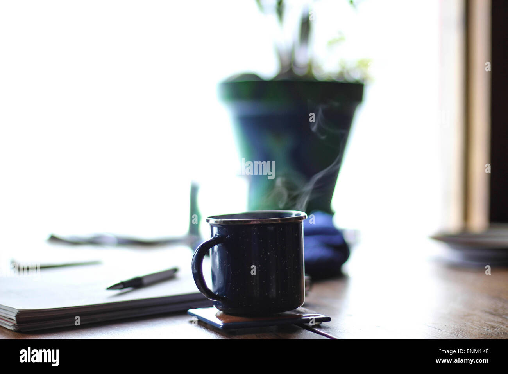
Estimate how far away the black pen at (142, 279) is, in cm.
57.3
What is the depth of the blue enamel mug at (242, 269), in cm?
45.3
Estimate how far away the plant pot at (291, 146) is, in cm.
75.0
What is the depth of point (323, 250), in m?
0.748
